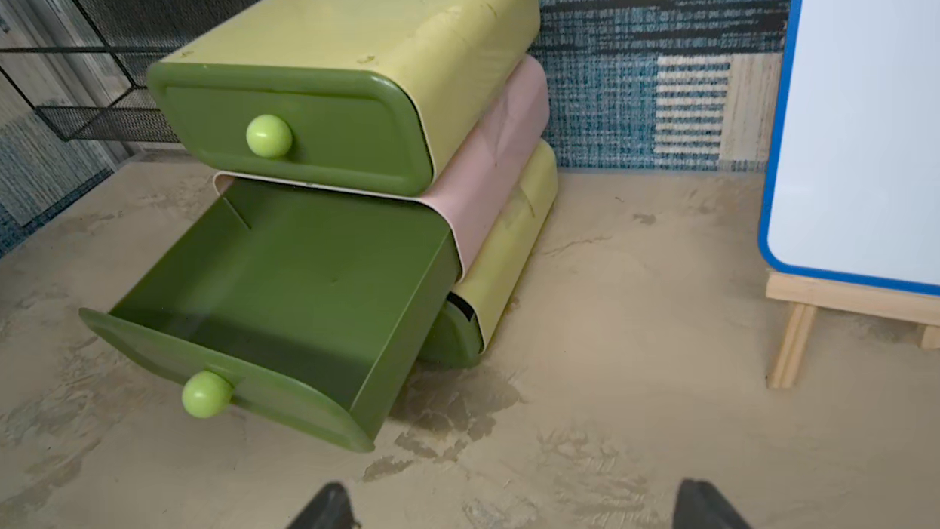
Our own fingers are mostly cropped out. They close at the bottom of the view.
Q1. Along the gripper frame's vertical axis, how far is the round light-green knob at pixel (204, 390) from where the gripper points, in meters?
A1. Down 0.111 meters.

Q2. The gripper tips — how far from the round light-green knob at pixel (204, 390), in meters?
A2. 0.251 meters.

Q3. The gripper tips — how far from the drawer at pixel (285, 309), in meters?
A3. 0.316 meters.

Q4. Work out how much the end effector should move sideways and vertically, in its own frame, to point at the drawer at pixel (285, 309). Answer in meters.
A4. Left 0.168 meters, down 0.125 meters.

